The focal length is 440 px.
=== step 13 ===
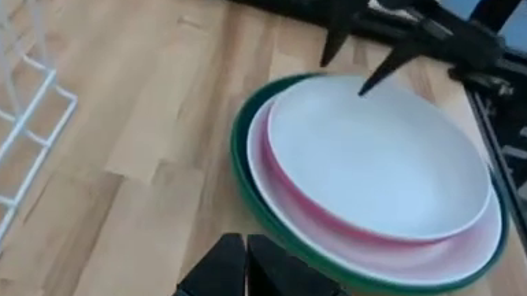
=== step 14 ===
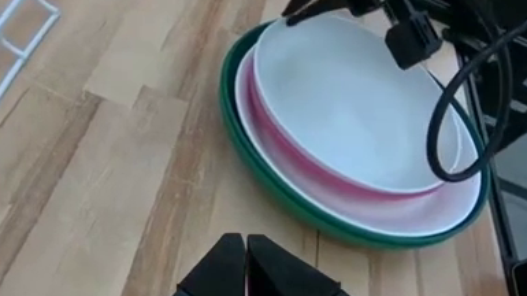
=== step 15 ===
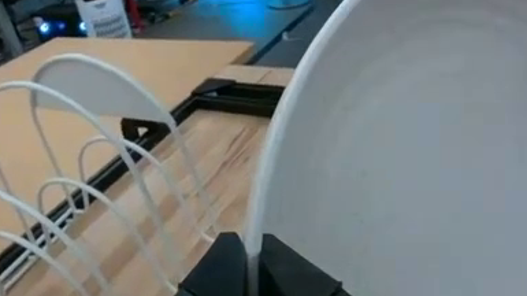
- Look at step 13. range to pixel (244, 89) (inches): 20.3
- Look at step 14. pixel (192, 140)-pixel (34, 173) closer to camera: pixel (34, 173)
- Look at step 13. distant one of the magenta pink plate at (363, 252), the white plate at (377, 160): white plate
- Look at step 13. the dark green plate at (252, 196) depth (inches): 13.7
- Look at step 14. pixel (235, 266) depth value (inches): 3.2
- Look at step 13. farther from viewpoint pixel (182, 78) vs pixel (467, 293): pixel (182, 78)
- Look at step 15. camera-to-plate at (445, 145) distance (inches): 6.6
